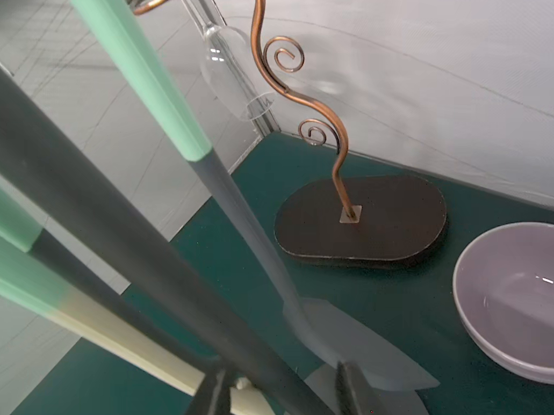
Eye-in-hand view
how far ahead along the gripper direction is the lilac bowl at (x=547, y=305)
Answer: 16.9 cm
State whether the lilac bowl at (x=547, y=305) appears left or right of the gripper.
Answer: right
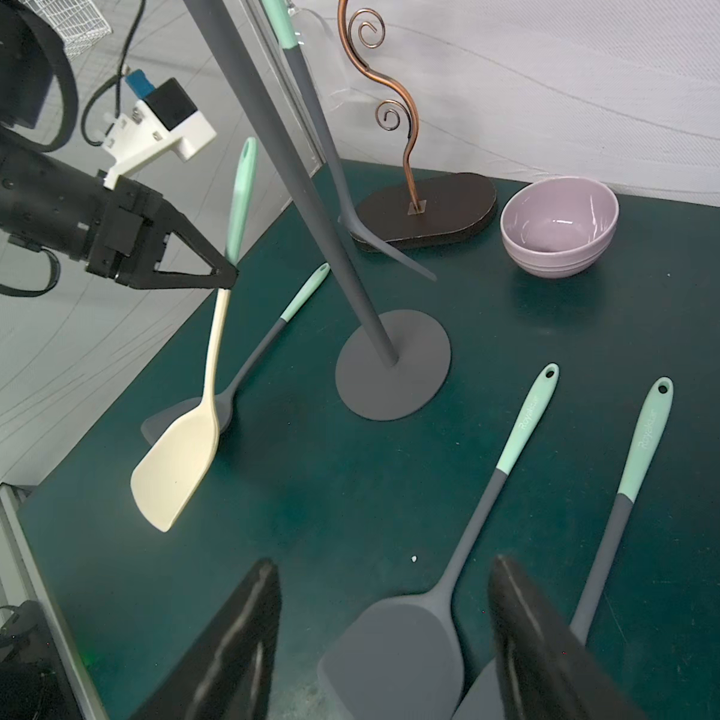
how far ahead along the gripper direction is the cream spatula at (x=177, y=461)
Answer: 22.1 cm
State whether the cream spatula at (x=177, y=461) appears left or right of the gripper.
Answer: left
